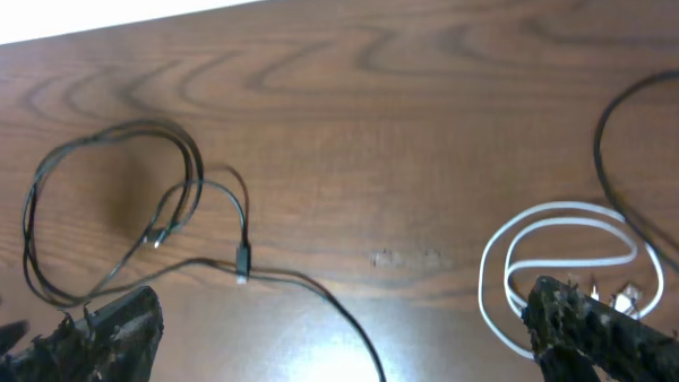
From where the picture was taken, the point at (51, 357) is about 6.1 cm away.
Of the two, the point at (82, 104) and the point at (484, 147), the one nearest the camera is the point at (484, 147).
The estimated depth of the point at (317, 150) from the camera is 41.3 cm.
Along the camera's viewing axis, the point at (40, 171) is 53.5 cm out.
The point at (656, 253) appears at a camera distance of 31.7 cm.
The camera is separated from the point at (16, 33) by 54.6 cm.
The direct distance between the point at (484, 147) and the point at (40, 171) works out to 61.4 cm.
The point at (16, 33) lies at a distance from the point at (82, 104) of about 16.9 cm.
